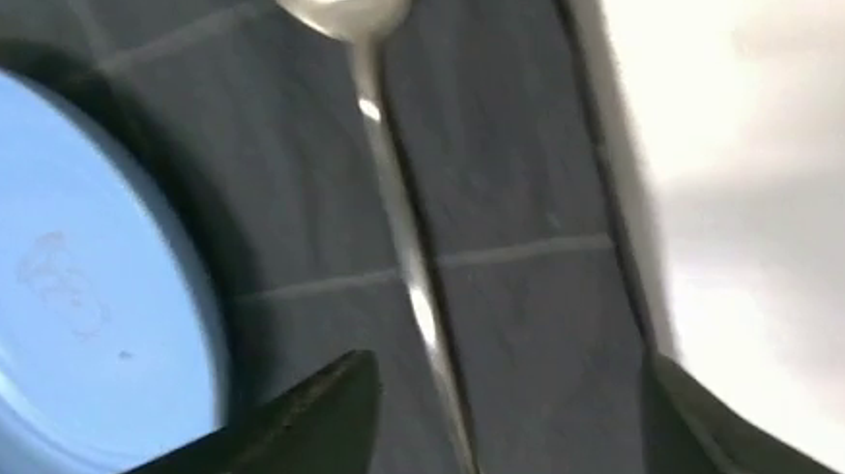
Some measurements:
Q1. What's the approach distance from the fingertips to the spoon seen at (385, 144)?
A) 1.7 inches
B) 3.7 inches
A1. B

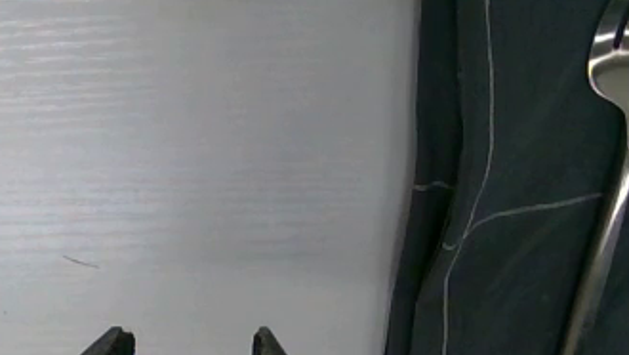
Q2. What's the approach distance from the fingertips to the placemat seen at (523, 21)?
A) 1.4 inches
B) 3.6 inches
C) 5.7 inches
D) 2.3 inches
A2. B

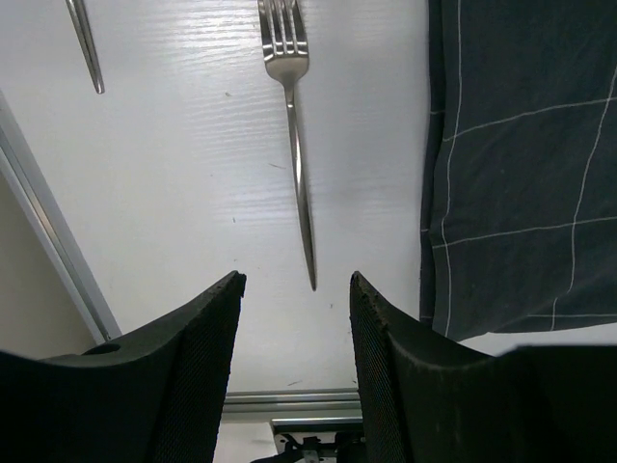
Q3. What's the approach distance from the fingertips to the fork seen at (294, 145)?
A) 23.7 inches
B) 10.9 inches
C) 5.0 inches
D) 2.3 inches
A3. C

